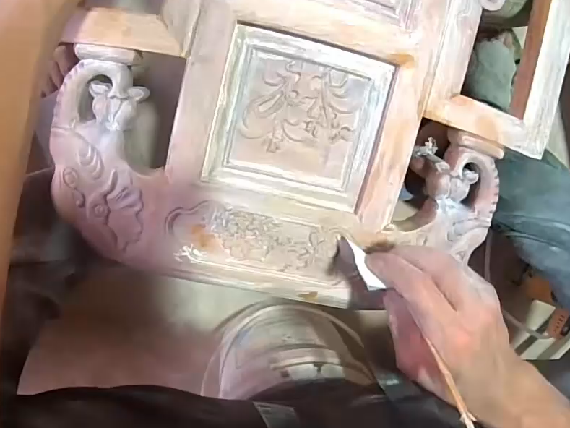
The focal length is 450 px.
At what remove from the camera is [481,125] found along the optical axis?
0.324 metres

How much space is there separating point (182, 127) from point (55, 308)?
0.165 m

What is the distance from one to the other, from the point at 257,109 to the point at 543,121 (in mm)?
242

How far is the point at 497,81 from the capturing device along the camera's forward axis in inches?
17.64

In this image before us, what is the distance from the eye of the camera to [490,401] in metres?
0.269

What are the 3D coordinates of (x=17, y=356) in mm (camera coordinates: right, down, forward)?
(-169, 87, 233)

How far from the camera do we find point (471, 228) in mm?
354

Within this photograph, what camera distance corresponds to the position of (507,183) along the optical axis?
0.434 metres

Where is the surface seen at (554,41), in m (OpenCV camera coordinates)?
(0.229, -0.152, 0.308)

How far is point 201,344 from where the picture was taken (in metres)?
0.578

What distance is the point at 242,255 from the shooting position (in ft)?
1.104

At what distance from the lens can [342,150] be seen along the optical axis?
1.073 ft

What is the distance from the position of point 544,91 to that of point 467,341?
225 mm

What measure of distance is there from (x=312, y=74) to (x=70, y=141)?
181mm

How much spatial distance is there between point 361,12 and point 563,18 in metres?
0.185

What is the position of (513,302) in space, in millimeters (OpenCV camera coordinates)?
(370, 133, 638)

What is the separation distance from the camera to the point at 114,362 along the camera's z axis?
1.937ft

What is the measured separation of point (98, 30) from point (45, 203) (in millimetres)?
140
